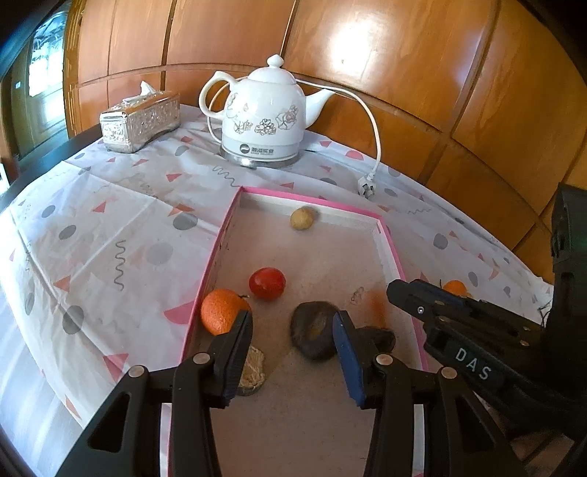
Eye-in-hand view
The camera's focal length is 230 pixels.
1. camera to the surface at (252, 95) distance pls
About 0.278 meters.
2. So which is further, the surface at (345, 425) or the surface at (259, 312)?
The surface at (259, 312).
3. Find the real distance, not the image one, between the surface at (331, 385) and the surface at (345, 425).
About 0.037 meters.
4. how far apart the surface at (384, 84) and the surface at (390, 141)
About 0.129 meters.
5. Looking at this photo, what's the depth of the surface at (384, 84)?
About 0.327 meters.
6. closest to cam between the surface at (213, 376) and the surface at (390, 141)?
The surface at (213, 376).
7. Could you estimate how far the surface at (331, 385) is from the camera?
About 0.156 meters.
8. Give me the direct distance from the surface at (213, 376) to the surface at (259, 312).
About 0.119 meters.
